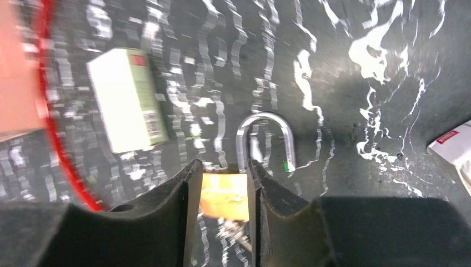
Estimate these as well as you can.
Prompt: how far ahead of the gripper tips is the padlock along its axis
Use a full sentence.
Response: The gripper's remaining advance to be level with the padlock is 30 mm.

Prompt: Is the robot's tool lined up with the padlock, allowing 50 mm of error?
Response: No.

